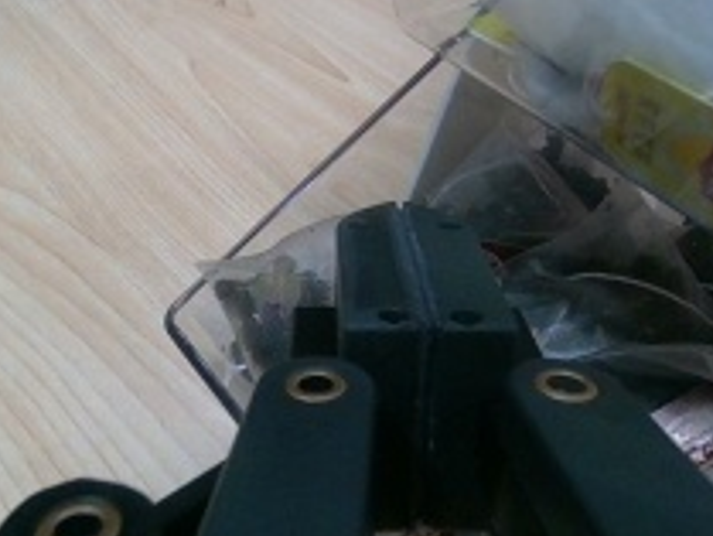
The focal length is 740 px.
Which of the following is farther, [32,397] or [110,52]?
[110,52]

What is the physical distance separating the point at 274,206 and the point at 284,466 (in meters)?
0.23

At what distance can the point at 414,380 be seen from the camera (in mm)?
82

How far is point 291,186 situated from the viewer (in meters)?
0.30

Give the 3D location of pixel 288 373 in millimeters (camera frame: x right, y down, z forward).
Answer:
(-7, 11, 76)

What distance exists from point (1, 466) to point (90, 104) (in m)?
0.17

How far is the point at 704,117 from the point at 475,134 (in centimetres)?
9.8

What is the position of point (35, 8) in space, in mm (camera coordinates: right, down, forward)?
(-164, -133, 365)

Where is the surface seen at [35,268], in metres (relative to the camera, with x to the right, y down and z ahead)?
(-0.113, 0.000, 0.257)

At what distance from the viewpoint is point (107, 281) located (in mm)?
256

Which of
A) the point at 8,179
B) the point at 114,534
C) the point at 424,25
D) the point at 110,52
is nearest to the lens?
the point at 114,534

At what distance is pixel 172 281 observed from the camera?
259 millimetres

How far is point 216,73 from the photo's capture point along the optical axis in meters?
0.34

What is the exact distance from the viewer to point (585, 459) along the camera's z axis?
0.211ft

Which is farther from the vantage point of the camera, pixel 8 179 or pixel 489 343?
pixel 8 179

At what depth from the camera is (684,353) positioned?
13.7 centimetres

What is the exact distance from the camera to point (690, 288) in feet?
0.52

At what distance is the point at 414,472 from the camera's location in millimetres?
83

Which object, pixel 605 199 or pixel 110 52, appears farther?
pixel 110 52

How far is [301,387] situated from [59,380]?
178mm

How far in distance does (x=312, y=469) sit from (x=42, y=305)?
21.1 cm

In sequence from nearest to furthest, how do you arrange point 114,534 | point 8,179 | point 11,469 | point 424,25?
point 114,534 → point 424,25 → point 11,469 → point 8,179

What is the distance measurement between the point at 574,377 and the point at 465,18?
0.07 meters
